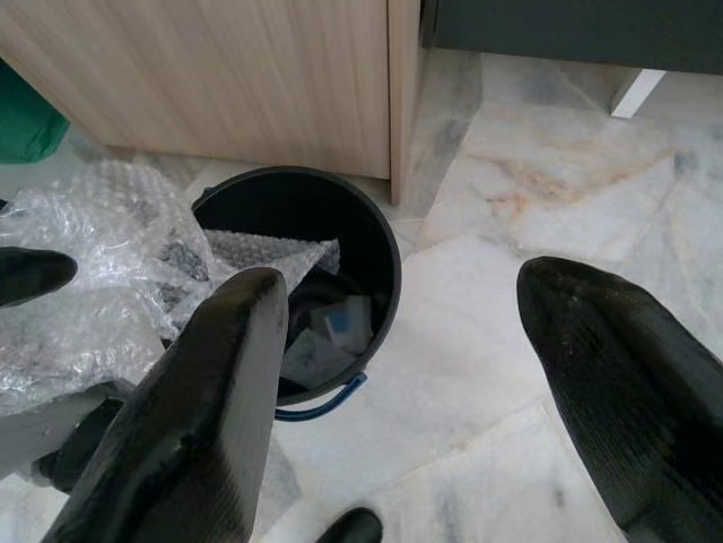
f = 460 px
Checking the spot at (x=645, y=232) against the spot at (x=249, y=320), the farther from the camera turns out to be the spot at (x=645, y=232).
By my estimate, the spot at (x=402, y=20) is fifty-one centimetres from the camera.
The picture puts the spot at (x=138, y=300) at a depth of twenty-six centimetres.
